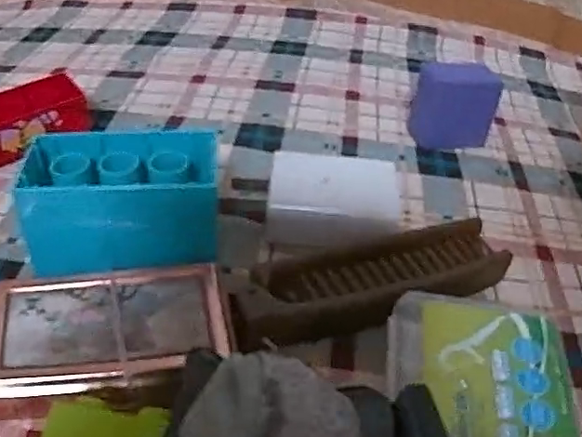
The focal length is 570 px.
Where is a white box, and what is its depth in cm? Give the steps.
Position in the image: (336, 195)
Endpoints: (268, 202), (402, 202)
Span in the image = 402 - 268 = 134 px
True span ~ 4.7 cm
Depth = focal length * true span / span in the image = 570 * 4.7 / 134 = 20.0 cm
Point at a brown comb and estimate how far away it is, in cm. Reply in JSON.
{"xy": [377, 274], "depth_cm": 18.5}
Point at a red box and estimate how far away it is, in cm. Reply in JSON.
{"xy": [15, 121], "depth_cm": 21.5}
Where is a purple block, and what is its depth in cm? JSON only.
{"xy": [456, 102], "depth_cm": 25.5}
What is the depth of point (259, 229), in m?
0.211
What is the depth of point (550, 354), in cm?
15.1
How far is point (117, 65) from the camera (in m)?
0.302
